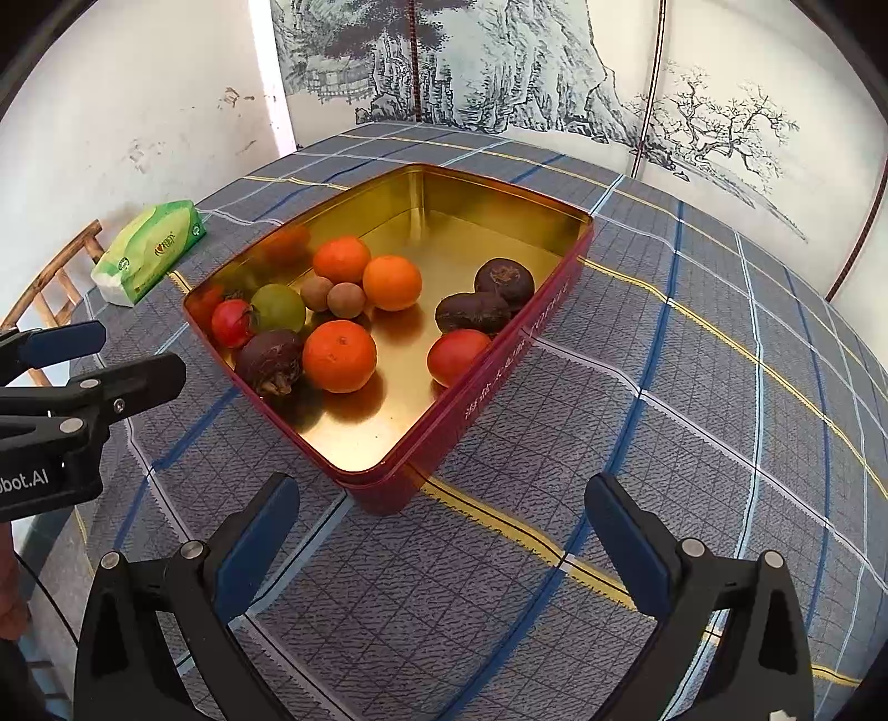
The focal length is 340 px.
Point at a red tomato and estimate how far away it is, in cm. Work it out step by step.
Pixel: (454, 351)
Opposite edges: (432, 376), (474, 330)
Apparent size = √((474 − 432)² + (376 − 330)²) = 62 px
Physical size ≈ 3.2 cm
Distance from the camera = focal length × physical size ÷ apparent size = 340 × 3.2 ÷ 62 = 17.5 cm
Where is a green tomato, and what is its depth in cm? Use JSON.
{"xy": [278, 306], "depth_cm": 18.1}
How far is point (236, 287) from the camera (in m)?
0.197
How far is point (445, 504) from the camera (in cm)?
14.5
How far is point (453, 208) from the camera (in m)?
0.284
